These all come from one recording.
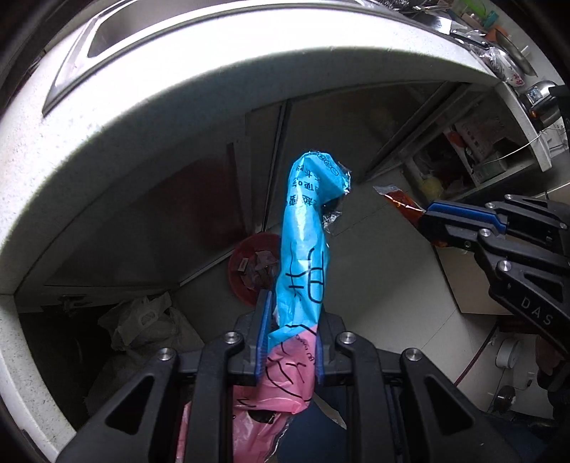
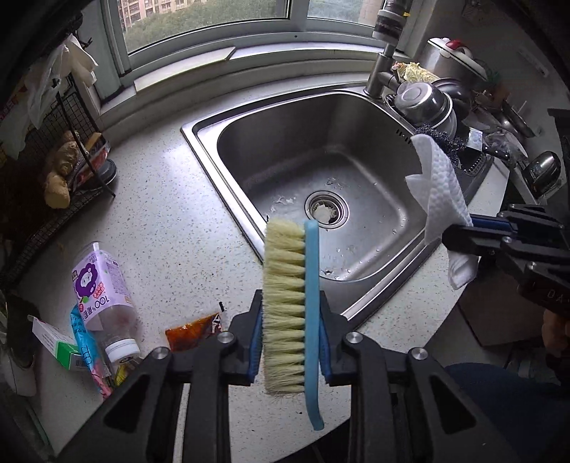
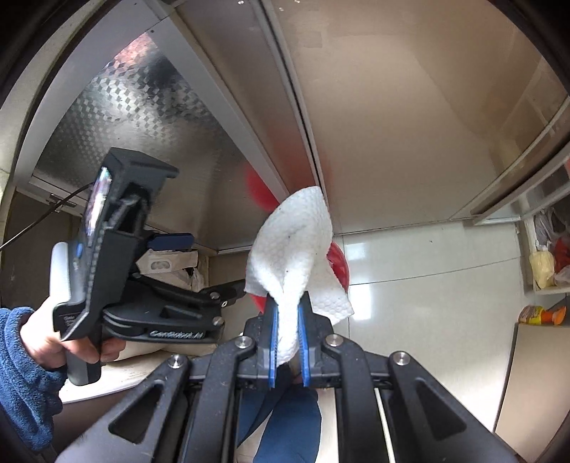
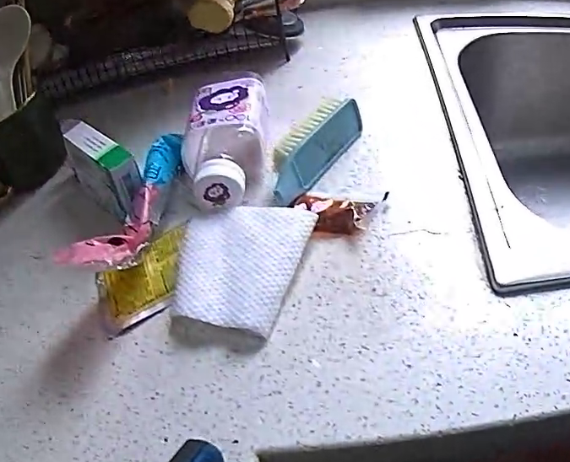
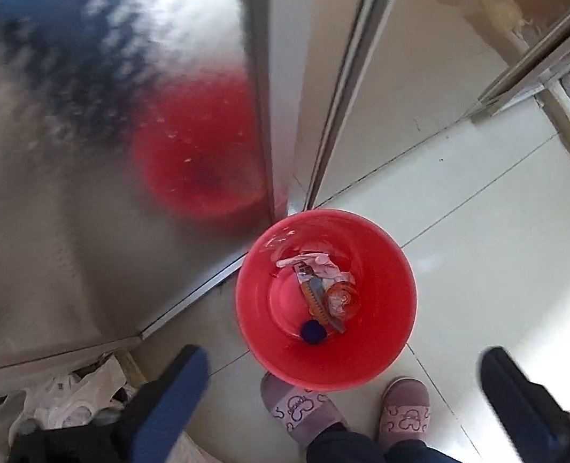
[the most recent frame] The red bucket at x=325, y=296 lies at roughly fifty-six centimetres from the camera.
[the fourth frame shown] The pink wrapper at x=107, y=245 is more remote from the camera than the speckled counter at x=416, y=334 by five centimetres.
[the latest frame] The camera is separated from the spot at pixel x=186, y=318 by fifty-eight centimetres.
